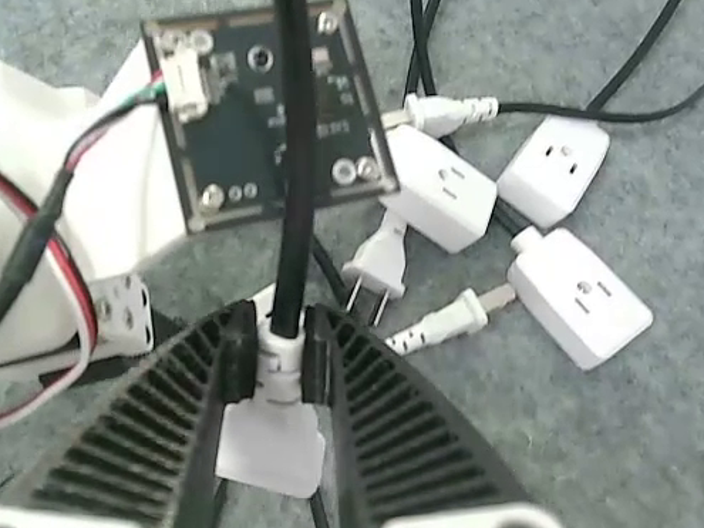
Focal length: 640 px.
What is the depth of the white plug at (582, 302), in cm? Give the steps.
True size ≈ 5.6 cm
Edges: (519, 234), (622, 346)
Size in the image = √((622 − 519)² + (346 − 234)²) = 152 px
Depth = focal length × true size / size in the image = 640 × 5.6 / 152 = 23.6 cm
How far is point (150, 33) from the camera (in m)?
0.109
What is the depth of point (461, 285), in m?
0.266
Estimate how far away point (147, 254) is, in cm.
12.3
